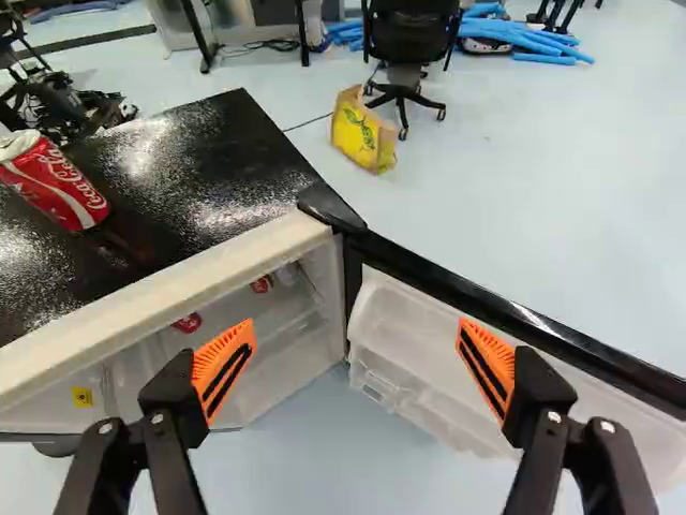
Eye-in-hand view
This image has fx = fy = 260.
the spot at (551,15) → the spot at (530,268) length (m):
2.97
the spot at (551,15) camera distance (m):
2.40
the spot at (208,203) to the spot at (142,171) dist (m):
0.13
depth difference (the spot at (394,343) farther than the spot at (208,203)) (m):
0.06
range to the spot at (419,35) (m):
1.44
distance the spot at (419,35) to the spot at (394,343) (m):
1.81
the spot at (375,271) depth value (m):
0.32
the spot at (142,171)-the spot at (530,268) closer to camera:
spot at (142,171)
